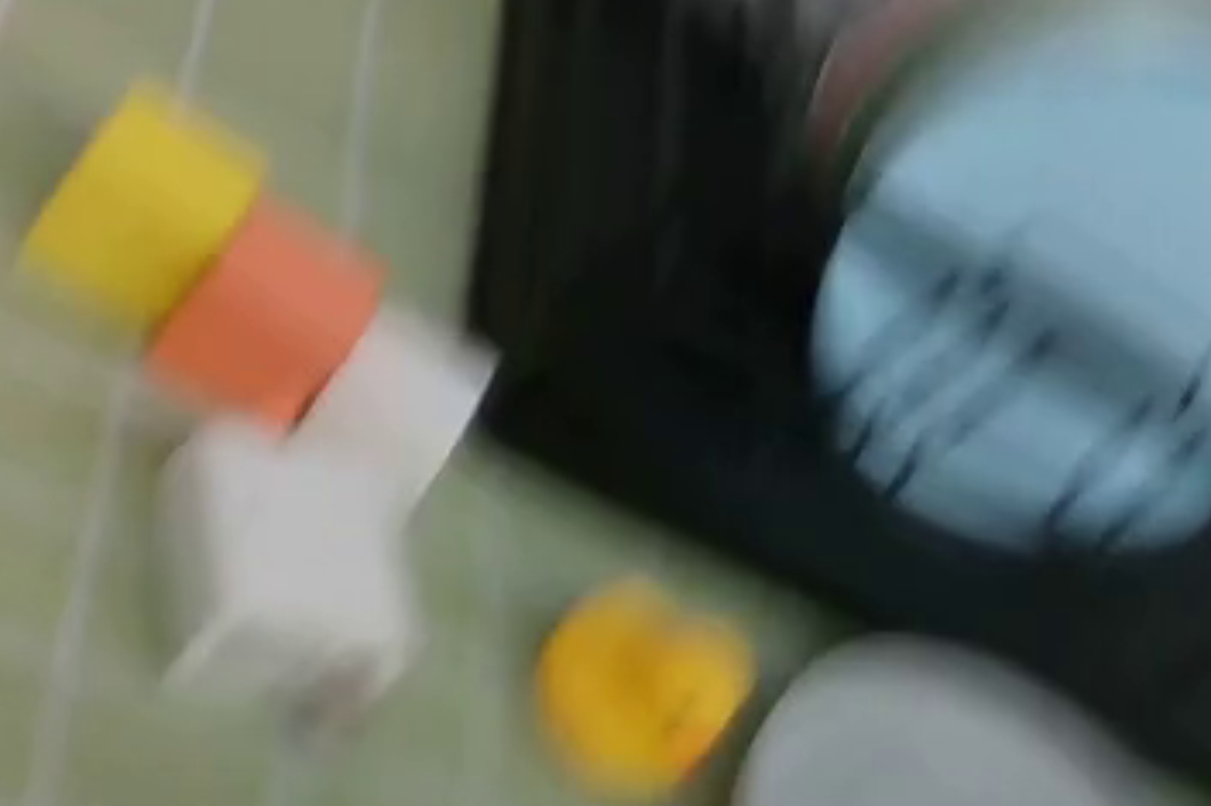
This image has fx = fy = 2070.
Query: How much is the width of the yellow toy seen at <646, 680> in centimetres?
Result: About 4.7 cm
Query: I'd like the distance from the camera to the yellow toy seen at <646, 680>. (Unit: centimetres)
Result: About 48.6 cm
